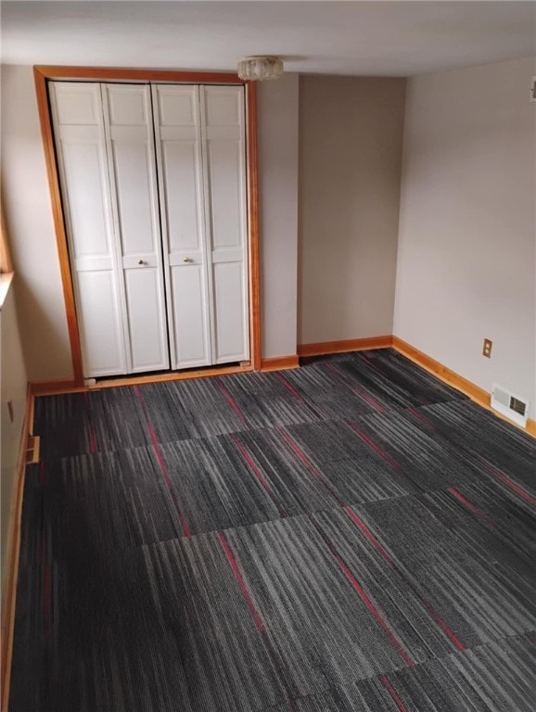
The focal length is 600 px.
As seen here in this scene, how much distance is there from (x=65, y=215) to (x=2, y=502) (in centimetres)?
209

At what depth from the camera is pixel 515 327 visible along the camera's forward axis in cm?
356

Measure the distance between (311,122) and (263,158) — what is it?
20.1 inches

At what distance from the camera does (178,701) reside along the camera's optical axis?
1.84 m

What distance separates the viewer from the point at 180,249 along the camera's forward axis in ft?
13.6

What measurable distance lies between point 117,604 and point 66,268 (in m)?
2.35

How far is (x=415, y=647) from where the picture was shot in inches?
80.2

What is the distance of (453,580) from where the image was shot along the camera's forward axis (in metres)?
2.34

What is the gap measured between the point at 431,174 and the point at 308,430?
2.06 m

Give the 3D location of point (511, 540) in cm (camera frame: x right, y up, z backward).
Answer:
(104, -79, -257)

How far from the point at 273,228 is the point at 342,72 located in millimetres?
1094

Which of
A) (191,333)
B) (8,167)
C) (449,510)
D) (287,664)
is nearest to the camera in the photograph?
(287,664)

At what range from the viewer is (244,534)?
263 cm

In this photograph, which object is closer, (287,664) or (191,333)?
(287,664)

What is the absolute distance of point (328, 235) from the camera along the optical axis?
4.55 metres

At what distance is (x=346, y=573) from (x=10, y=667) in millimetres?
1235

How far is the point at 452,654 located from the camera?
79.2 inches

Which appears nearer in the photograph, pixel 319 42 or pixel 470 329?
pixel 319 42

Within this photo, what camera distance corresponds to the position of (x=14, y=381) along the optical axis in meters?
3.22

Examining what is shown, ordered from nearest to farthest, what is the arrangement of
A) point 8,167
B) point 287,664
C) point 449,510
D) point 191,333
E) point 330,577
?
point 287,664 → point 330,577 → point 449,510 → point 8,167 → point 191,333

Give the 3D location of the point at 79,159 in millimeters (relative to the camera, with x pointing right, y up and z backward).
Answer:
(-1180, 1226, -3760)

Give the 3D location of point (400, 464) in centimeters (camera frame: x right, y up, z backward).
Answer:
(70, -58, -320)
